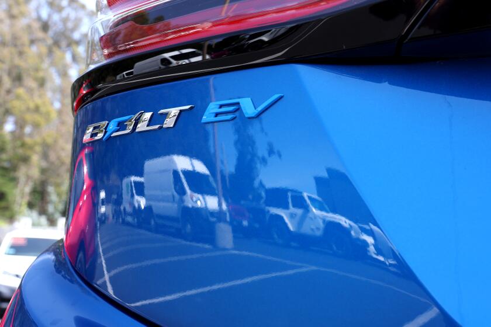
How far does the bolt ev badge at (172, 117) lie from the point of view of this shot (mm)? Reply in plain English. The depth is 991 millimetres.
